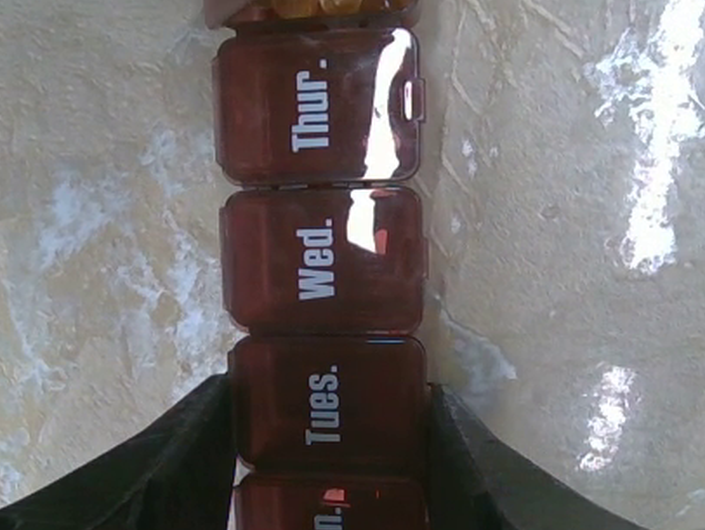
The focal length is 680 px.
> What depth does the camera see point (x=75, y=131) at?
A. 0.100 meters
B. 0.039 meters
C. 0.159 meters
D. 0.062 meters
C.
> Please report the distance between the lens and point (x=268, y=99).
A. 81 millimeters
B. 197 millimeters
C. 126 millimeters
C.
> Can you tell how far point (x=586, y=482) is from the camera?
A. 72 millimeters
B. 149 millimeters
B.
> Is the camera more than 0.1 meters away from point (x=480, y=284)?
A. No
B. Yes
B.
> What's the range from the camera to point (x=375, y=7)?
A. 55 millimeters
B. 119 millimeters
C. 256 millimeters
B.
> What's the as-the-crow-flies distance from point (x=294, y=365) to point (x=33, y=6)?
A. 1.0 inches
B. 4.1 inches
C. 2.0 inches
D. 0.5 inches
B.
